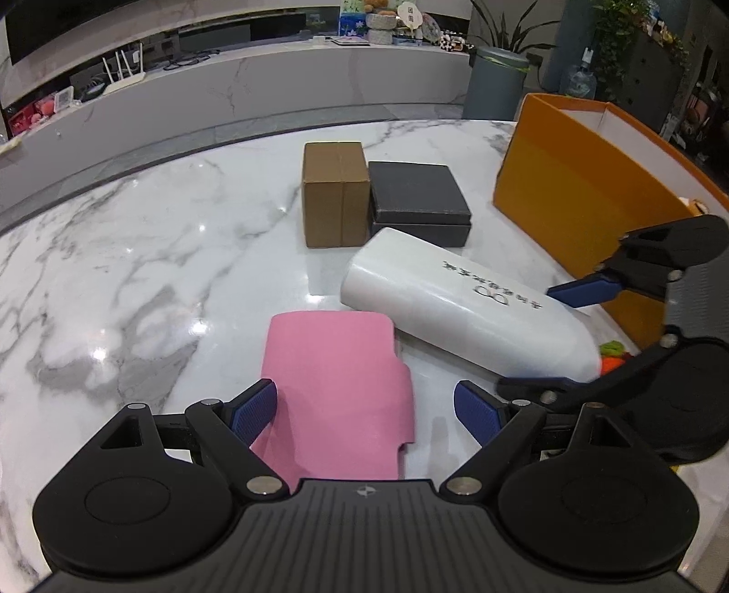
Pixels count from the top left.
Quick one: depth of the spot at (450, 415)?

Approximately 6.3 inches.

How far does the spot at (216, 79) lie from the point of view of this shot?

About 39.0 inches.

From the camera's point of view, is the spot at (244, 289) more than 15 inches away? Answer yes or no.

no

Give the depth of the spot at (521, 267) relative to the camera.

Depth: 9.0 inches.

Which is nearer to us in this shot, the spot at (218, 429) or the spot at (113, 255)?

The spot at (218, 429), it seems.

How far is the spot at (161, 121) from me, looking through this camera?

It's about 40.1 inches away.

